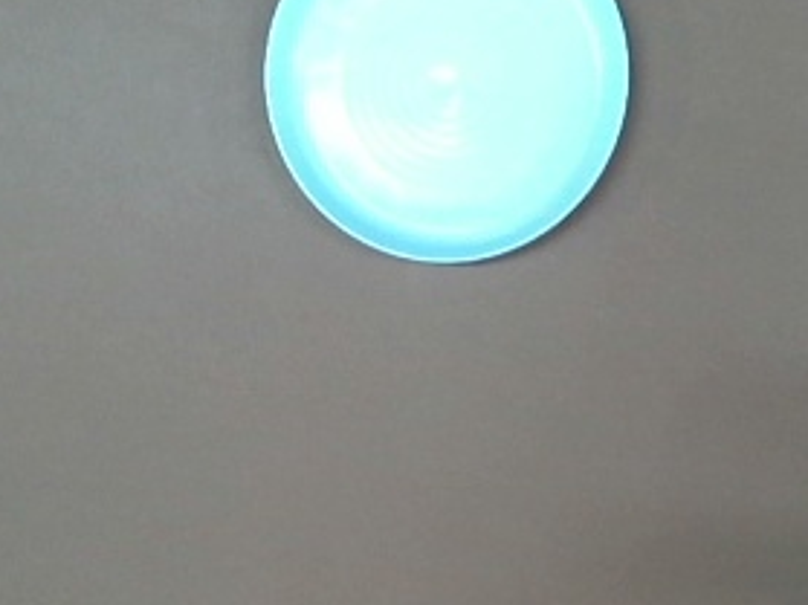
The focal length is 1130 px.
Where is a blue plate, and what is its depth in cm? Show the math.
Location: (447, 62)
Edge pixels: (264, 75), (626, 75)
Size in pixels = 626 - 264 = 362 px
Real size ≈ 18.4 cm
Depth = focal length · real size / size in pixels = 1130 · 18.4 / 362 = 57.4 cm
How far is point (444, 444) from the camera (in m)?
0.613
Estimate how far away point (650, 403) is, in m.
0.603
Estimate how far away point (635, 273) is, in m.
0.592
